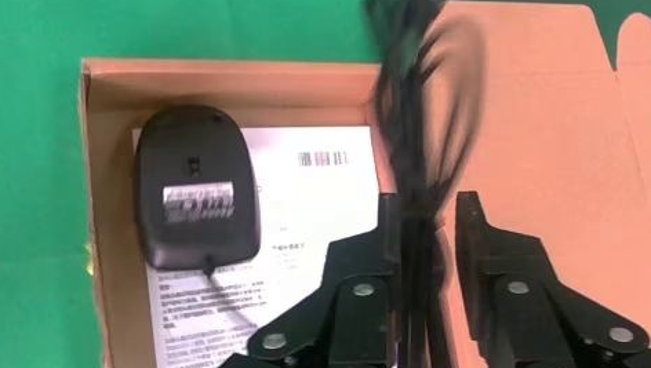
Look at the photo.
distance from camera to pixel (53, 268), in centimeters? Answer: 30.8 cm.
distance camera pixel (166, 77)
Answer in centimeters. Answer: 31.4 cm.
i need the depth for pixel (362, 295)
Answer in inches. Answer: 4.3 in.
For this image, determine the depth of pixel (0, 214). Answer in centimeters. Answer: 30.5 cm.
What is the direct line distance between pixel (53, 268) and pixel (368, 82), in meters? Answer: 0.195 m.
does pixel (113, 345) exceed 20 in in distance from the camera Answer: No.
